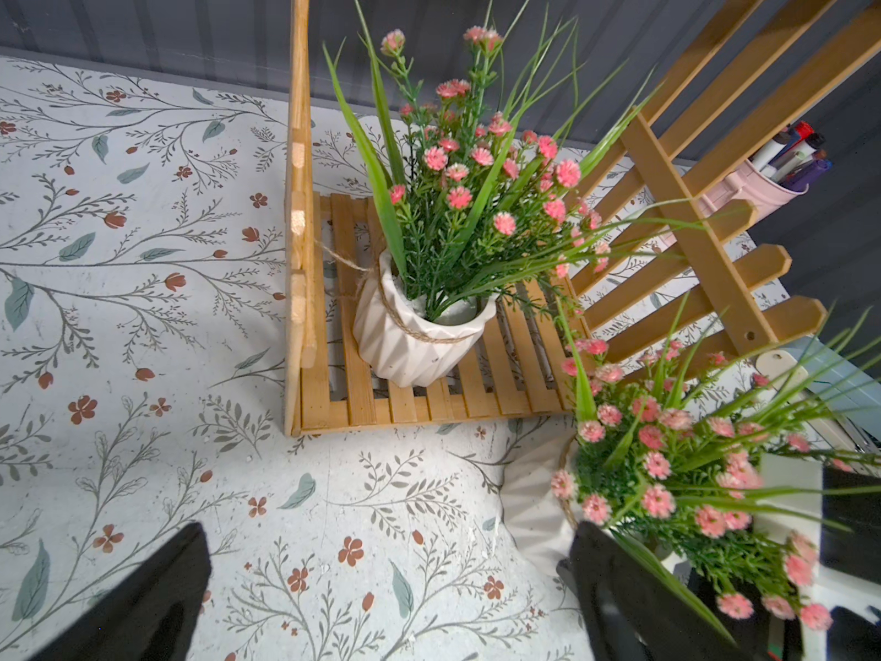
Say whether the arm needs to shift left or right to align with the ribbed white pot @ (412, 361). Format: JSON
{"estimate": "right"}
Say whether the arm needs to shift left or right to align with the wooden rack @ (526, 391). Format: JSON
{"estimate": "right"}
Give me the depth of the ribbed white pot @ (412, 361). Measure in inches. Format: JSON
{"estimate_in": 10.0}
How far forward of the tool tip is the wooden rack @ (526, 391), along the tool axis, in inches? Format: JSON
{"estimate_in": 7.9}
